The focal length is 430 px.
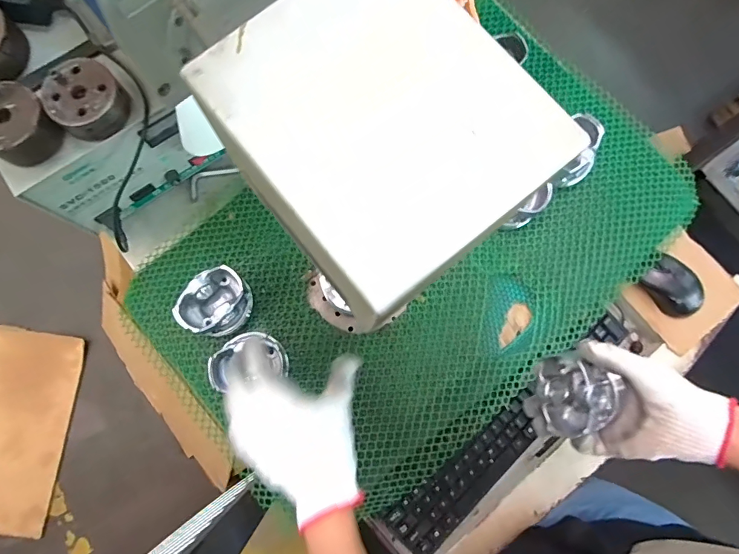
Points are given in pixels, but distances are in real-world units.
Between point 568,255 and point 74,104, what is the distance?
578 mm

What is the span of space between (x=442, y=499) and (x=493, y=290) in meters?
0.287

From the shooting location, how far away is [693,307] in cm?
59.9

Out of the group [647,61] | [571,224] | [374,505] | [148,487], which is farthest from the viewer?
[647,61]

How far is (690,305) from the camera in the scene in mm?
598

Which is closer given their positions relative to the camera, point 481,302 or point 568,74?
point 481,302

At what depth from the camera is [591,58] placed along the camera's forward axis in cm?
151.0

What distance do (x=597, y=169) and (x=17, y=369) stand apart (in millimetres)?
1521

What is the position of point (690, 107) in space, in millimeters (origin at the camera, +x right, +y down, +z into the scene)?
(1004, -527, 1401)

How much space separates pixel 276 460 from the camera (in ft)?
1.200

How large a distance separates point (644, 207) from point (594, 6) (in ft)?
4.148

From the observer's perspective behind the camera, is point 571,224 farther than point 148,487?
No

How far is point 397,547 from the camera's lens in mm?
562

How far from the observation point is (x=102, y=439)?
3.991ft

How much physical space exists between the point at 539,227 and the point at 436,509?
1.299ft

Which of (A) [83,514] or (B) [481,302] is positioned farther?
(A) [83,514]

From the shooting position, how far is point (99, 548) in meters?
1.127

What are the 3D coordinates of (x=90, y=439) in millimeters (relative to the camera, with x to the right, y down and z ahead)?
(-817, 476, 1201)

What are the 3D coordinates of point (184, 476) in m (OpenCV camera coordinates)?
(-0.590, 0.634, 1.314)

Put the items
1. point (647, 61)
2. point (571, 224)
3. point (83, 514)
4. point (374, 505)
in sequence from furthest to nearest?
point (647, 61) > point (83, 514) > point (571, 224) > point (374, 505)

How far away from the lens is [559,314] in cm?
54.8

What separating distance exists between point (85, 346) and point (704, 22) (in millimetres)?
2328

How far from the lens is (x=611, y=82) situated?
1510mm
